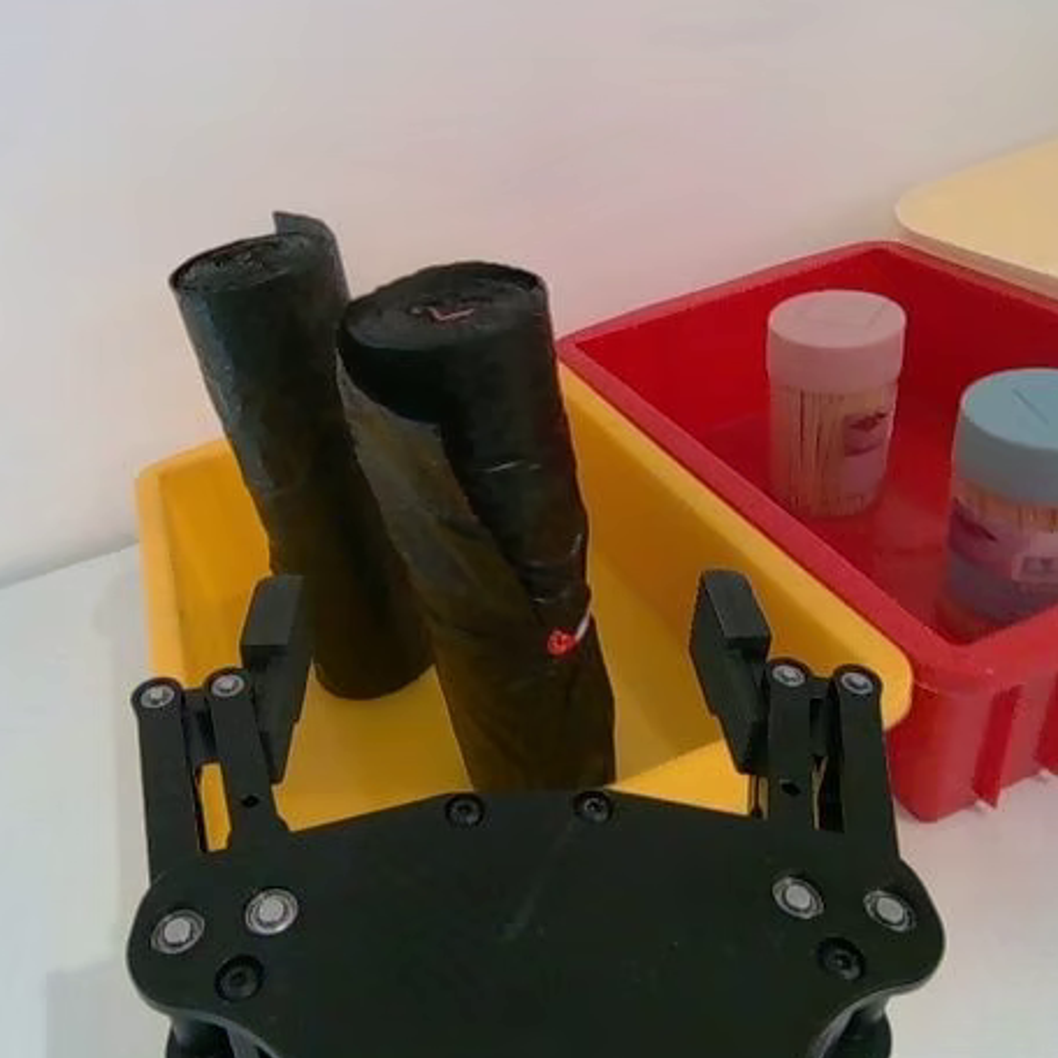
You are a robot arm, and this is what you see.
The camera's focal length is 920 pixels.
Quick check: width of the pink-lidded jar at column 838, row 402?

About 50 millimeters

I need the length of the pink-lidded jar at column 838, row 402.

About 97 millimeters

What's nearer the camera in this picture, the pink-lidded jar at column 838, row 402 or the blue-lidded jar at column 1042, row 493?

The blue-lidded jar

